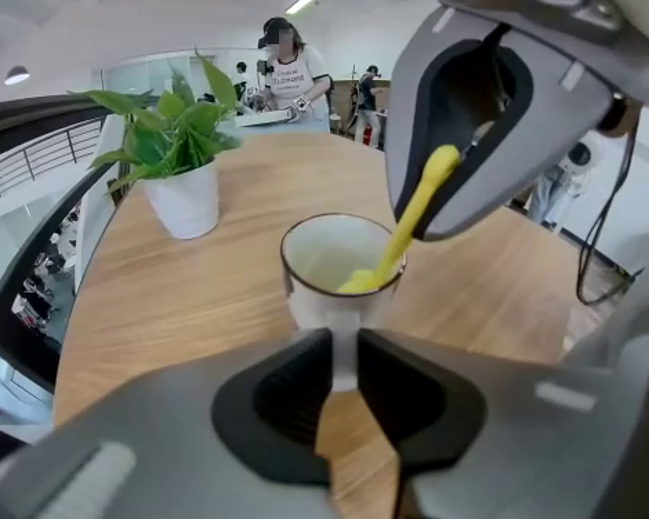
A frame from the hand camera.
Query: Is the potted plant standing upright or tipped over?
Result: The potted plant is standing upright.
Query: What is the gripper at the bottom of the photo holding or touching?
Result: It is gripping the handle of a white mug with a dark rim.
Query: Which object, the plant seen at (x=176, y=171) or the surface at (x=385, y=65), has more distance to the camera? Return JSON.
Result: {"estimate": "surface at (x=385, y=65)"}
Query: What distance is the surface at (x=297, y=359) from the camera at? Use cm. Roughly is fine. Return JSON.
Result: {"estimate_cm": 8}
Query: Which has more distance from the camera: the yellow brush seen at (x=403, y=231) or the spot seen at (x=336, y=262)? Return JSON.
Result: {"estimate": "spot seen at (x=336, y=262)"}
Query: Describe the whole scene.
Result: Two robot grippers are working above a wooden table, one at a white mug and the other with a yellow brush-like tool that reaches into the mug. A leafy green plant in a white pot stands on the table. People are visible in the bright room behind, including one wearing a headset.
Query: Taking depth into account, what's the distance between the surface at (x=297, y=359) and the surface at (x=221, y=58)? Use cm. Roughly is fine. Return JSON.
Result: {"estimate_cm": 579}
